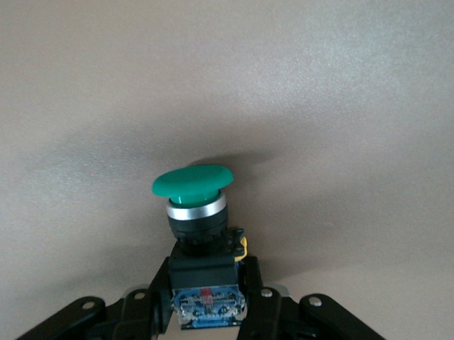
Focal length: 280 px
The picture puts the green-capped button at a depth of 0.130 m.
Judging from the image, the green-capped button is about 0.039 m long.
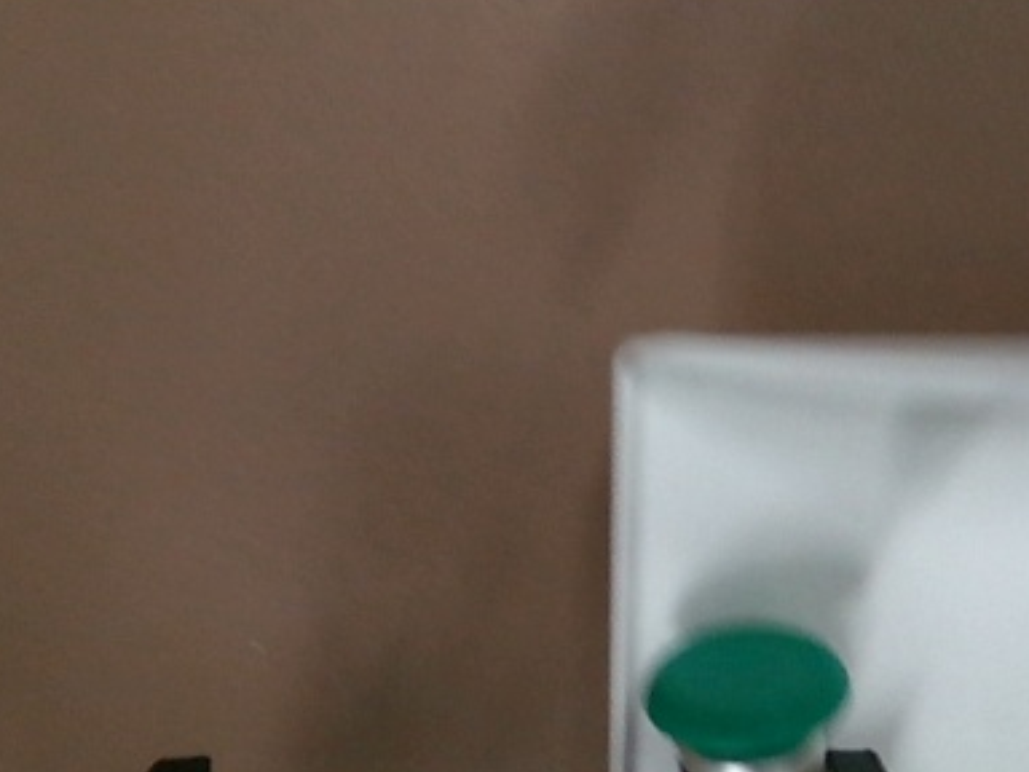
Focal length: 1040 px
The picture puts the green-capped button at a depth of 0.215 m.
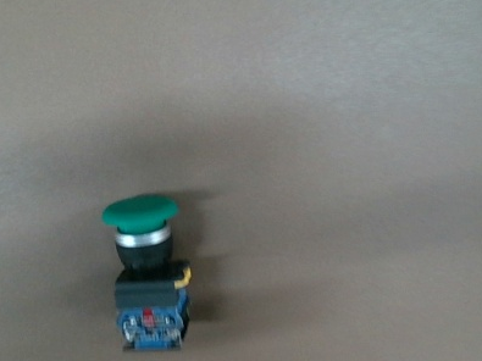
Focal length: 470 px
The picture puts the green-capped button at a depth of 0.251 m.
